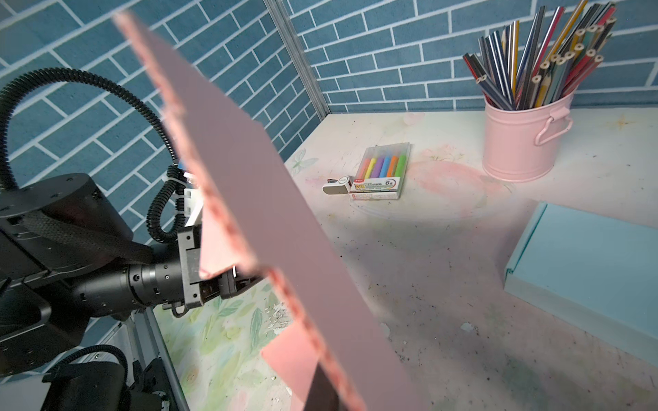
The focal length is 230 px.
camera to pixel column 469, row 133 distance pls
Give it in inches. 18.3 in
Going by depth from the camera, is pixel column 239, row 56 the nearer one relative to pixel column 425, row 57? no
How far into the scene is pixel column 564, row 389, counting from the camera (inches)? 8.5 in
Which is further into the scene, pixel column 442, row 145 or pixel column 539, row 313? pixel column 442, row 145
How far does pixel column 115, row 115 sit from pixel column 442, row 145 (inches)? 26.4 in
I'm checking: pixel column 115, row 115 further than 40 in from the camera? no
how far apart pixel column 425, row 57 and pixel column 469, row 133
Give it in inches. 7.6 in
